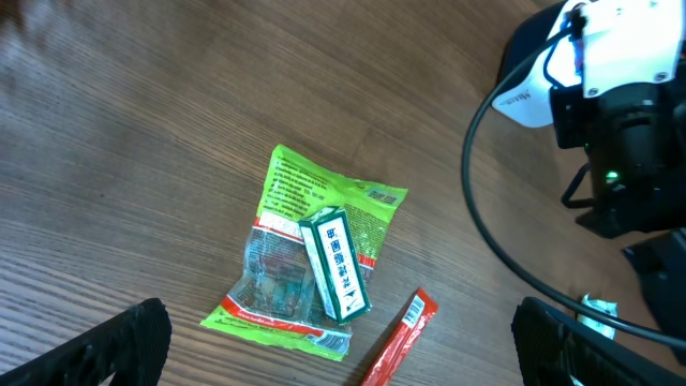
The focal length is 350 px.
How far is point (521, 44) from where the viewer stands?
0.405 metres

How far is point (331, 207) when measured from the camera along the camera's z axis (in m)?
0.309

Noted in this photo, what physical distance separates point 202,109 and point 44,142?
0.110m

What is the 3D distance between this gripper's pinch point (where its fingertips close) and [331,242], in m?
0.193

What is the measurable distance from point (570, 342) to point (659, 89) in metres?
0.271

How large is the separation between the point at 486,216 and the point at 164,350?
0.402m

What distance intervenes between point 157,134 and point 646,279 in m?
0.348

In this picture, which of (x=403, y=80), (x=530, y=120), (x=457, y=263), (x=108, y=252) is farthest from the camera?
(x=530, y=120)

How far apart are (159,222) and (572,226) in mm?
531

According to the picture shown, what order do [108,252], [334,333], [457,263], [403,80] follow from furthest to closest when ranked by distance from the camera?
[457,263]
[403,80]
[334,333]
[108,252]

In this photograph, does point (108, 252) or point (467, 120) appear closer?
point (108, 252)

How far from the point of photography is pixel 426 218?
38.9cm

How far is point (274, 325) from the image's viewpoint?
11.25 inches

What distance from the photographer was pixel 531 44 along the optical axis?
388 millimetres

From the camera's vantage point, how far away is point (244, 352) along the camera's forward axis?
0.305 metres

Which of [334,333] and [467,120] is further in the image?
[467,120]

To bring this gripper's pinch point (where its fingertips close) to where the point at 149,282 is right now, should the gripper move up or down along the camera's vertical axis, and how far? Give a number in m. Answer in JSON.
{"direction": "down", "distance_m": 0.036}

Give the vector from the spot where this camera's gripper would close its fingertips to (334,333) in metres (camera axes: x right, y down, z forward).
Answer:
(-0.007, 0.092, 0.218)

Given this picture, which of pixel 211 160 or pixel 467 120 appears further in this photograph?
pixel 467 120

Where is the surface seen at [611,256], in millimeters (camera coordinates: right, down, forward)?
(423, 99, 543)

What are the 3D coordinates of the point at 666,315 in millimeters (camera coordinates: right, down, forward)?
(182, 69, 195)

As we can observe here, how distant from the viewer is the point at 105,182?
261 millimetres

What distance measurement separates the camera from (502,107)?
0.428 m

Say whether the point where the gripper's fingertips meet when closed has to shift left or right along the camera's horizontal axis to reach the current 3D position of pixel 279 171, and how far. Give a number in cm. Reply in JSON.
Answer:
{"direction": "left", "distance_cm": 5.3}

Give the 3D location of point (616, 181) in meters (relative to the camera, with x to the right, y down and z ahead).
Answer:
(0.176, -0.008, 0.222)

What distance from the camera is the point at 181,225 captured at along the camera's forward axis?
28.4cm

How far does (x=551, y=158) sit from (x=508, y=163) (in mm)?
86
